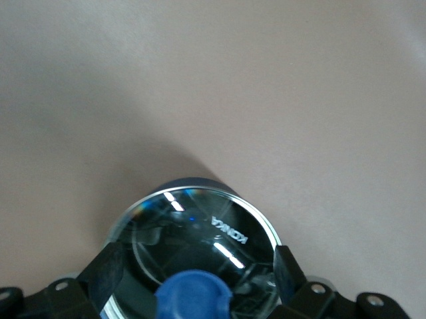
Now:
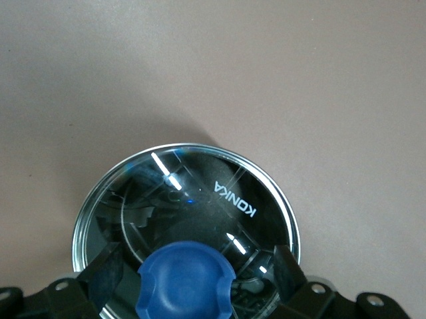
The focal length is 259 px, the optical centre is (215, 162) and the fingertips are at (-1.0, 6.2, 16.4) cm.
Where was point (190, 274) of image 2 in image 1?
[195, 294]
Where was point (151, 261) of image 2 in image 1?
[165, 286]
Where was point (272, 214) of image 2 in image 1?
[261, 241]
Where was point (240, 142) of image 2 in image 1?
[234, 171]
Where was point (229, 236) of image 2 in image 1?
[225, 257]
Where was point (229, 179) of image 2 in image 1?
[225, 213]
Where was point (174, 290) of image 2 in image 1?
[184, 307]
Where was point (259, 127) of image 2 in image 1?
[249, 157]
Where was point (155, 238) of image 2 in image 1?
[164, 259]
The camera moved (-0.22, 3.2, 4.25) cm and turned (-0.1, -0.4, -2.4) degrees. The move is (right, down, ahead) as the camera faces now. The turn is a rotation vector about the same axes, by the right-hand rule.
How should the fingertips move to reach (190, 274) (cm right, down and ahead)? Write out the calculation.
Match in image 1: (195, 294)
Lens distortion: small, but there's too little parallax to triangulate reliably
Depth by eye ≈ 14.7 cm
Right of the camera = (x - centre x) · depth / focal length = (190 - 215) · 14.7 / 259 = -1.4 cm
Down from the camera = (y - centre y) · depth / focal length = (274 - 162) · 14.7 / 259 = 6.4 cm
From the fingertips = (right, down, depth) - fingertips = (-1.4, 6.4, 14.7) - (-1.0, 6.2, 16.4) = (-0.4, 0.2, -1.7) cm
Would the fingertips close on that exact spot? yes
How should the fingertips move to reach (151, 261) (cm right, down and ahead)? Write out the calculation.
Match in image 1: (165, 286)
Lens distortion: small
Without the rotation = (165, 286) rotated by (0.1, 0.4, 2.4) degrees = (162, 283)
Disparity in y = 283 - 261 = 22 px
Pixels from centre = 283 - 162 = 121 px
Depth = (focal length · move down - pixels from centre · move ahead) / disparity = (259 · 3.2 - 121 · 4.25) / 22 = (828.8 - 514.25) / 22 = 314.55 / 22 = 14.3 cm
Right of the camera = (x - centre x) · depth / focal length = (151 - 215) · 14.3 / 259 = -3.5 cm
Down from the camera = (y - centre y) · depth / focal length = (261 - 162) · 14.3 / 259 = 5.5 cm
From the fingertips = (right, down, depth) - fingertips = (-3.5, 5.5, 14.3) - (-1.0, 6.2, 16.4) = (-2.5, -0.7, -2.1) cm
Would the fingertips close on that exact spot? maybe
